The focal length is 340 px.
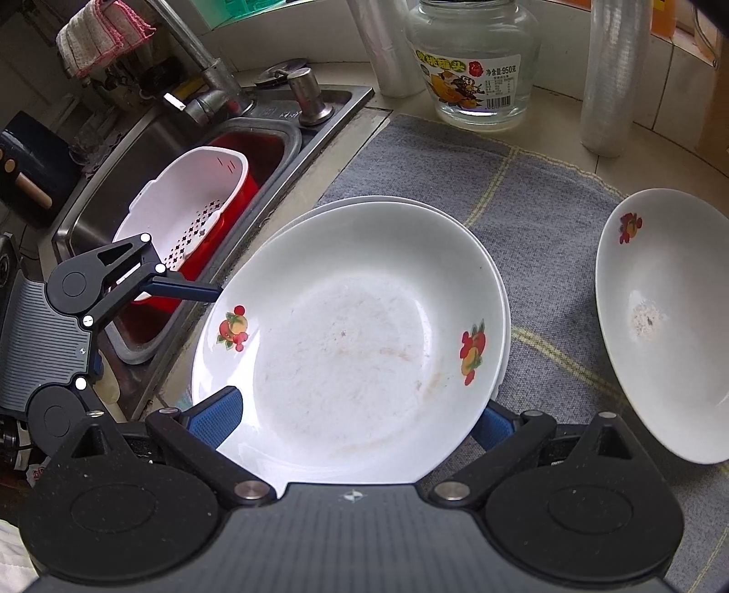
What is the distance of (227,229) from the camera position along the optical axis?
1.016ft

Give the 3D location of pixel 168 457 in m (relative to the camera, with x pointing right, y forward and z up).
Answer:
(-0.047, 0.072, -0.037)

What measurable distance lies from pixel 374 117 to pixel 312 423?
0.299 m

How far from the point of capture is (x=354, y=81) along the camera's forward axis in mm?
351

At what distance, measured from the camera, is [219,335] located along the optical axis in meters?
0.196

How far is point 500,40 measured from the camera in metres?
0.171

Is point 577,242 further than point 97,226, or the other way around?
point 97,226

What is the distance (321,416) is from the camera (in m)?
0.173

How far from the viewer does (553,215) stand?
210 mm

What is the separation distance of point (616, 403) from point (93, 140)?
1.037 m

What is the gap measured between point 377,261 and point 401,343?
50mm

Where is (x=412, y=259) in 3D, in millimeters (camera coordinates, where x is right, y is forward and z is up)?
(32, 183, 29)

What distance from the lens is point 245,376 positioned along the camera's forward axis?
19.5 cm

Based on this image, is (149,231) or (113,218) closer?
(149,231)

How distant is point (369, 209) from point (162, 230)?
0.379 meters

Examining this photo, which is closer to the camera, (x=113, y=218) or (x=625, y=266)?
(x=625, y=266)

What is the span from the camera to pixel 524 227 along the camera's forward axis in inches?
8.32

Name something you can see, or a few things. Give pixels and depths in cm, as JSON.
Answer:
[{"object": "white colander", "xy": [182, 215], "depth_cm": 44.1}, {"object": "steel sink", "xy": [137, 151], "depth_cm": 61.4}]
